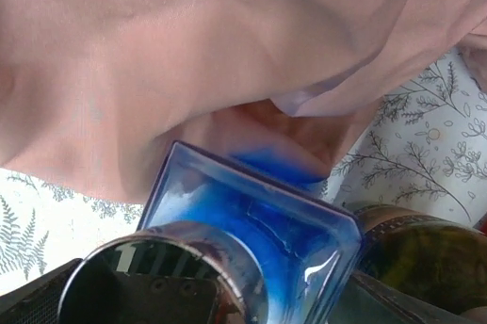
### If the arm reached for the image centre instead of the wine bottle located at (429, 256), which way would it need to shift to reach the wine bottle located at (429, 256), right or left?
right

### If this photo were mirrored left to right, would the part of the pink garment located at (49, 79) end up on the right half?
yes

